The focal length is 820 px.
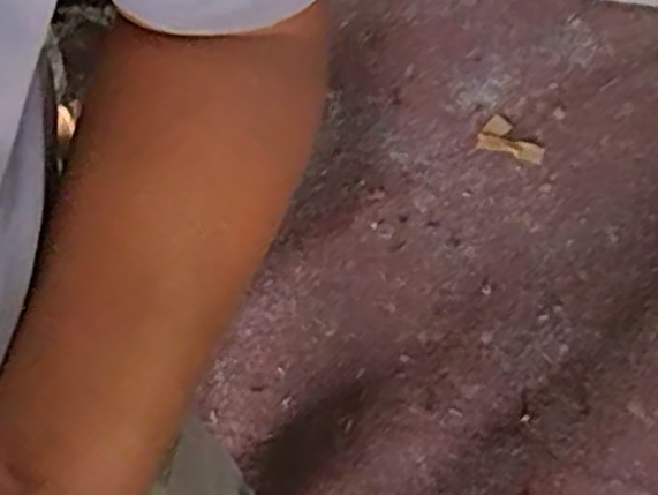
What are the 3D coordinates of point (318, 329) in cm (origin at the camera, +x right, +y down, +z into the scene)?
(-1.5, 14.0, 144.1)

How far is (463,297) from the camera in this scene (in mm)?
1471

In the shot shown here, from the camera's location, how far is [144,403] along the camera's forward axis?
0.315 meters

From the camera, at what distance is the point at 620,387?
1384 mm

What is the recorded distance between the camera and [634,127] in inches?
66.08

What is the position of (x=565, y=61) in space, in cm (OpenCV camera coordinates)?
(52.4, -41.0, 177.2)

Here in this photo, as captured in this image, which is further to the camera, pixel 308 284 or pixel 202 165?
pixel 308 284

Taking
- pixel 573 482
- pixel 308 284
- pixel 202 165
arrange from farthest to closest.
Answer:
1. pixel 308 284
2. pixel 573 482
3. pixel 202 165

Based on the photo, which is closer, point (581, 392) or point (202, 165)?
point (202, 165)

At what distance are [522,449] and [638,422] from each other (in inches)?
8.01

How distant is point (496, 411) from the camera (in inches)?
53.68

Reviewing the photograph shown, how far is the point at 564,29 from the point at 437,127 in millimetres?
389

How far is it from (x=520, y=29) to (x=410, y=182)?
54.0 cm

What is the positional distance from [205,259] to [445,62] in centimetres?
145.9

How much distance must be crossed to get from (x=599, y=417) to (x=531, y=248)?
1.056 feet

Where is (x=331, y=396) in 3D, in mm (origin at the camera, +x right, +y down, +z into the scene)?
(7, 245, 1383)

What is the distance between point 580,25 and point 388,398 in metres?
0.902

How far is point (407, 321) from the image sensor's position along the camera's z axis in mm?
1458

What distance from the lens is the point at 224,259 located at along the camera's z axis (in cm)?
32.7

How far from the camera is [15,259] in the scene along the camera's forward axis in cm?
31.5

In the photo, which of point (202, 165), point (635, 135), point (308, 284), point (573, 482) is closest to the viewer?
point (202, 165)

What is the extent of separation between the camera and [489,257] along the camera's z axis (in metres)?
1.501
